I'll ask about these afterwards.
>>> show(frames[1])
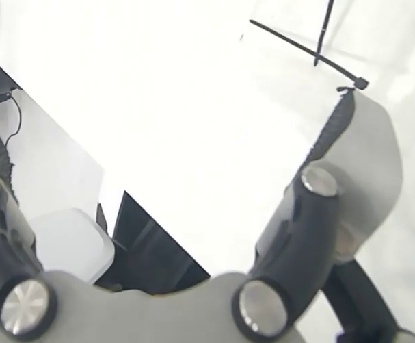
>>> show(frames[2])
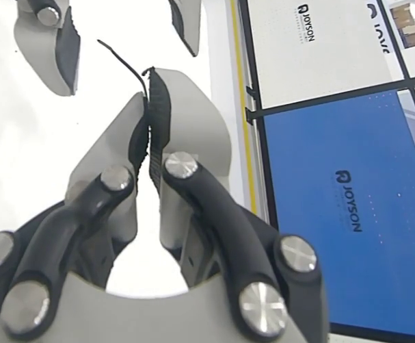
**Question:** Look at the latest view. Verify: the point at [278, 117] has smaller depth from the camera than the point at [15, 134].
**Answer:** no

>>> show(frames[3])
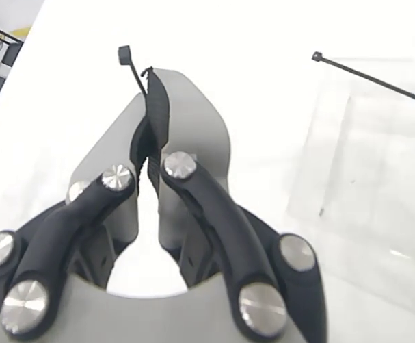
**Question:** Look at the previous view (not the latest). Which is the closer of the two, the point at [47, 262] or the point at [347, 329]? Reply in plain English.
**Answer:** In the depth comparison of the point at [47, 262] and the point at [347, 329], the closer one is the point at [47, 262].

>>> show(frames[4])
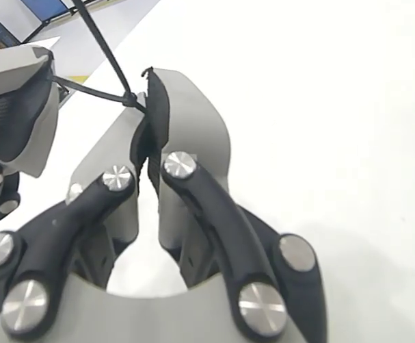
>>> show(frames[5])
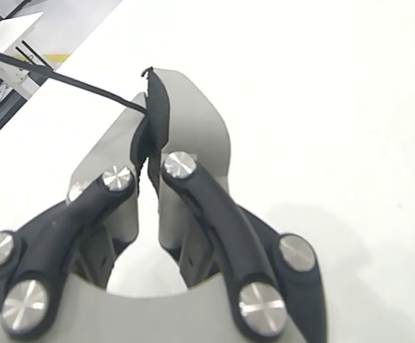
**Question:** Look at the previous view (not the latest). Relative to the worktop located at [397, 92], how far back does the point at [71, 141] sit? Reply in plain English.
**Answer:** The point at [71, 141] is more remote from the camera than the worktop located at [397, 92] by 21 centimeters.

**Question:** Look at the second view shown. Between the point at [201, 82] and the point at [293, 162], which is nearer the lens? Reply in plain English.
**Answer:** Between the point at [293, 162] and the point at [201, 82], the one closer to the camera is the point at [201, 82].

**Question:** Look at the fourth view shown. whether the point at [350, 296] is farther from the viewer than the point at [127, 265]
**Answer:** no

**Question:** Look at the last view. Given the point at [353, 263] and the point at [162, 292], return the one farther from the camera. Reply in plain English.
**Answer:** Of the point at [353, 263] and the point at [162, 292], the one farther from the camera is the point at [162, 292].

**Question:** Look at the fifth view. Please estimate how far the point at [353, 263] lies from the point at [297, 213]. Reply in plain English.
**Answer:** A straight line from the point at [353, 263] to the point at [297, 213] would be 4 centimeters long.

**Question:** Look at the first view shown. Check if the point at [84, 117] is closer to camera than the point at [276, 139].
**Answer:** no

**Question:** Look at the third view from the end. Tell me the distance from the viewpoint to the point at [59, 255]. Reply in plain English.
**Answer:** The point at [59, 255] lies at roughly 6 centimeters from the camera.

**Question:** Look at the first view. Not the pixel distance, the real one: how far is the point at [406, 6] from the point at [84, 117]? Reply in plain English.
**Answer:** The 3D distance between the point at [406, 6] and the point at [84, 117] comes to 32 centimeters.

